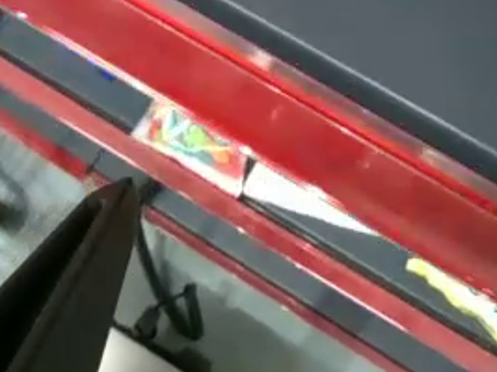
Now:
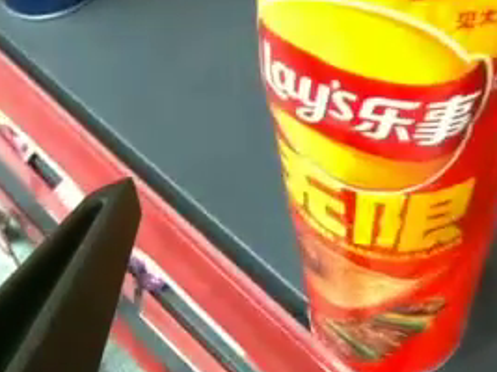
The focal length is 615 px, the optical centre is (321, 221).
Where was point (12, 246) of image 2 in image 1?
out of view
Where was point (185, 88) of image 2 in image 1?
out of view
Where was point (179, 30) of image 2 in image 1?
out of view
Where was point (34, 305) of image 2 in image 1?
on the gripper
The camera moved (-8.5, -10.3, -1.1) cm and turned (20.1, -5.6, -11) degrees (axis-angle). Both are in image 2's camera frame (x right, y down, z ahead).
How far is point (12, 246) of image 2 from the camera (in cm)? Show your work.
Match in image 1: out of view, so can't triangulate
Estimated depth ≈ 132.3 cm
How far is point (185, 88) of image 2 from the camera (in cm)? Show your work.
Match in image 1: out of view, so can't triangulate
Estimated depth ≈ 35.5 cm
